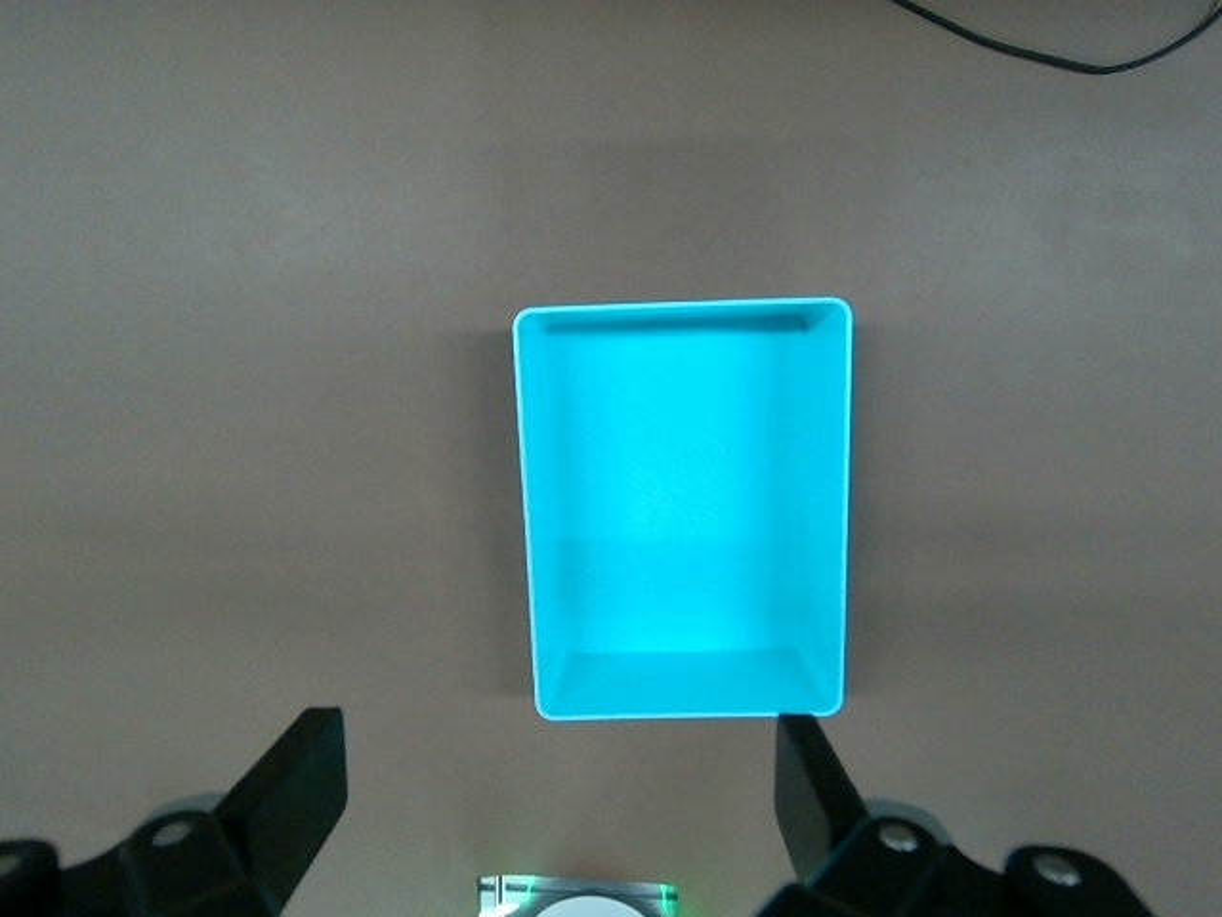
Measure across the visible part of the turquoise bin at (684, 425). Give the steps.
True span ~ 24.6 cm
Edge pixels: (525, 512), (846, 505)
Span in the image = sqrt((846 - 525)**2 + (512 - 505)**2) = 321 px
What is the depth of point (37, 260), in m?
0.623
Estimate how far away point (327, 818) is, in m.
0.143
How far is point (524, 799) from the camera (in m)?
0.696
